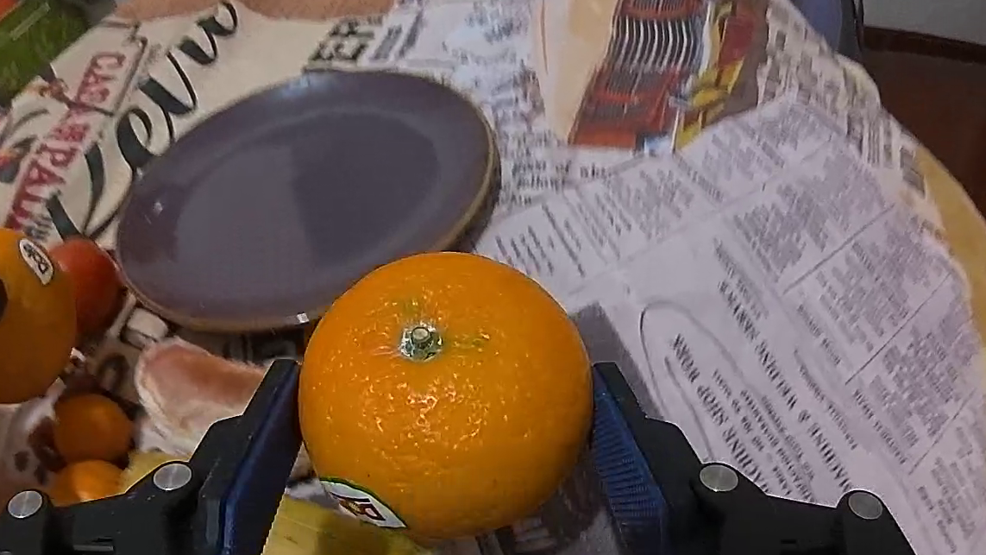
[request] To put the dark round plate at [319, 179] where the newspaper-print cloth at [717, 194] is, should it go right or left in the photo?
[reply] Right.
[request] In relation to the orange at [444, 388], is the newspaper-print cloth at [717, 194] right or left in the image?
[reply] Right.
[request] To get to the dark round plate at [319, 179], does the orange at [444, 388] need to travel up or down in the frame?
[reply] Up.
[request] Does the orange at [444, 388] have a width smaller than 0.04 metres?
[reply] No.
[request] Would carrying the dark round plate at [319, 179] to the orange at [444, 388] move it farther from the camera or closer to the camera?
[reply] Closer.
